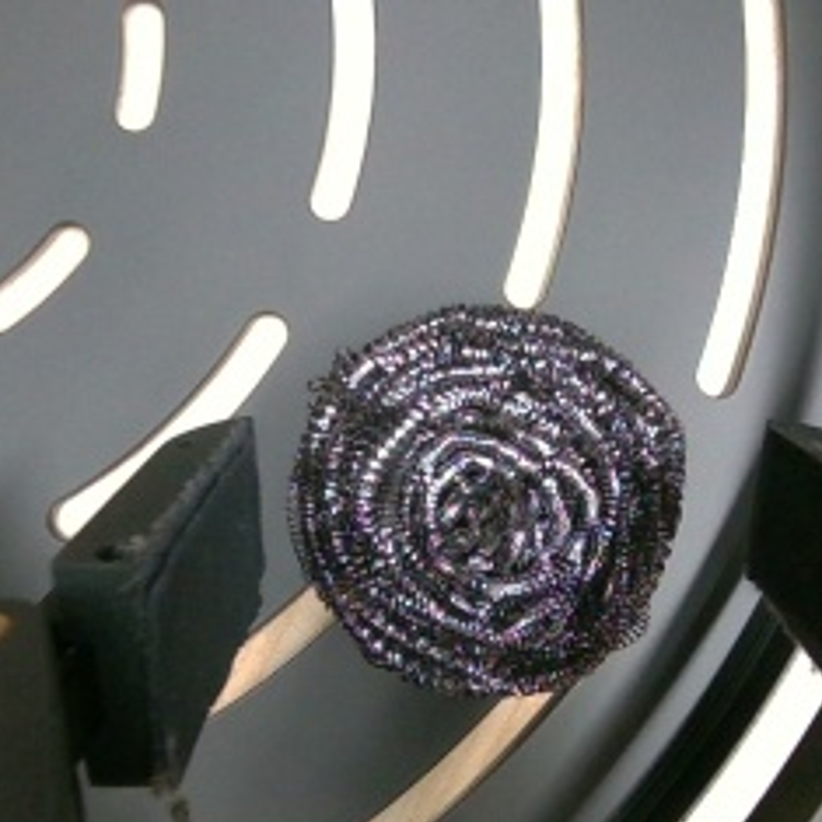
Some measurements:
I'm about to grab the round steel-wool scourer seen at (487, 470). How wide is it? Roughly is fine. Roughly 53 millimeters.
